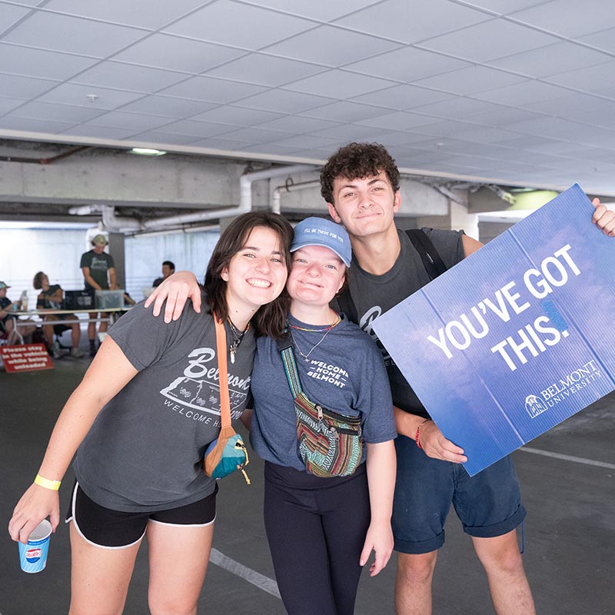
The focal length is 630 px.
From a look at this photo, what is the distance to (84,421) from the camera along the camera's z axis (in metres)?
1.61

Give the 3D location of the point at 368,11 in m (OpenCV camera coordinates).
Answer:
(0.40, -1.96, 4.19)

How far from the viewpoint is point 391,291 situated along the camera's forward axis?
2.05 meters

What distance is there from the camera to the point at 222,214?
472 inches

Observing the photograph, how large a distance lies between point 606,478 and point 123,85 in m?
5.15

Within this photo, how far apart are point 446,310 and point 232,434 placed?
691mm

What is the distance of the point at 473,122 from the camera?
7.79m

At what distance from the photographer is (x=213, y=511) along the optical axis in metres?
1.93

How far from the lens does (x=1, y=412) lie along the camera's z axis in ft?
21.5

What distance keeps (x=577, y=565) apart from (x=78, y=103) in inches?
237

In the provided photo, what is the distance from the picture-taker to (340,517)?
1833 mm

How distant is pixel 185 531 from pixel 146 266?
75.2 feet

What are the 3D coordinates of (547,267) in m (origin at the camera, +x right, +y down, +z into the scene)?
(0.64, -0.11, 1.69)

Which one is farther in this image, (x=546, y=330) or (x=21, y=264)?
(x=21, y=264)

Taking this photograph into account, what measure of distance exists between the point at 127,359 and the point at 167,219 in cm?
1584

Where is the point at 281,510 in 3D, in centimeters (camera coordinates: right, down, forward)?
(-8, 59, 185)

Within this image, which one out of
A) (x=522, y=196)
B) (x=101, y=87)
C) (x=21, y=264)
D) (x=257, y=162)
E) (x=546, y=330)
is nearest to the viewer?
(x=546, y=330)

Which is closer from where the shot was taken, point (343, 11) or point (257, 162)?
point (343, 11)

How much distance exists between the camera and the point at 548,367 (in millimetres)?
1683

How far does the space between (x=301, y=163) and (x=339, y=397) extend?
9.01 m

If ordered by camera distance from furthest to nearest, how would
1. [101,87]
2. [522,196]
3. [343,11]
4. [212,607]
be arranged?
1. [522,196]
2. [101,87]
3. [343,11]
4. [212,607]

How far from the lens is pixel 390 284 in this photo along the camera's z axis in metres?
2.06

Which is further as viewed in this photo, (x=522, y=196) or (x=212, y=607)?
(x=522, y=196)
